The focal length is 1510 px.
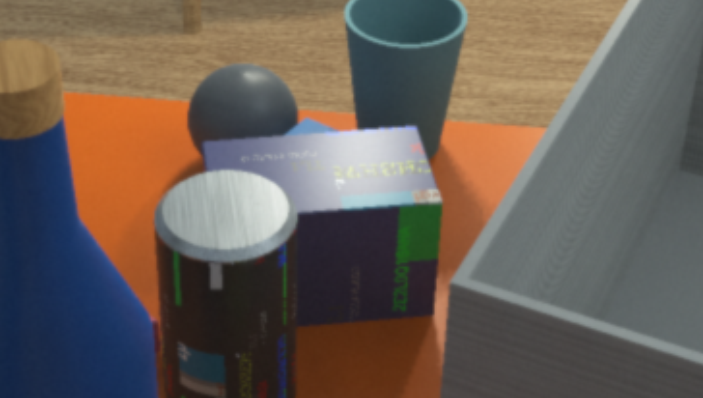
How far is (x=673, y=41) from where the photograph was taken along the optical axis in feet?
2.517

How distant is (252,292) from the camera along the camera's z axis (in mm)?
681

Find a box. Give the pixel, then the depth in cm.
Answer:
(352, 219), 76.7 cm

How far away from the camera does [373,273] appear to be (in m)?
0.792

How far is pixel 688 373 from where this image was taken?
48.3cm

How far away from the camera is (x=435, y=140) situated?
921 mm

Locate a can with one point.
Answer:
(228, 304)

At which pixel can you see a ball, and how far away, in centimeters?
[240, 105], 86.7 centimeters

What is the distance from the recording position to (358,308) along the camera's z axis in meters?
0.805
